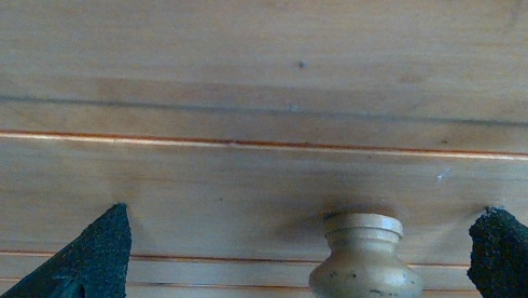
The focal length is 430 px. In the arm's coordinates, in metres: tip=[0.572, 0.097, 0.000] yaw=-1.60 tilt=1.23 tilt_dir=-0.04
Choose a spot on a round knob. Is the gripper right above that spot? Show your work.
Round knob: pixel (362, 280)
Spot straight below the gripper: (295, 217)
Offset right in the picture ~ 0.013 m
Offset up in the picture ~ -0.015 m
Picture right, in the arm's axes = (cos(yaw), sin(yaw)) = (cos(-1.60), sin(-1.60)) = (-0.029, -1.000)
Picture up, in the arm's axes = (-sin(yaw), cos(yaw)) = (1.000, -0.029)
Move = offset right * picture right + offset up * picture up = 0.013 * (-0.029, -1.000) + (-0.015) * (1.000, -0.029) = (-0.015, -0.013) m
Goal = tip + move = (0.572, 0.097) + (-0.015, -0.013) = (0.557, 0.084) m
Length of the move = sqrt((-0.015)**2 + (-0.013)**2) = 0.01985 m
Lined up (within 0.02 m)? 0.01985 < 0.02, so yes
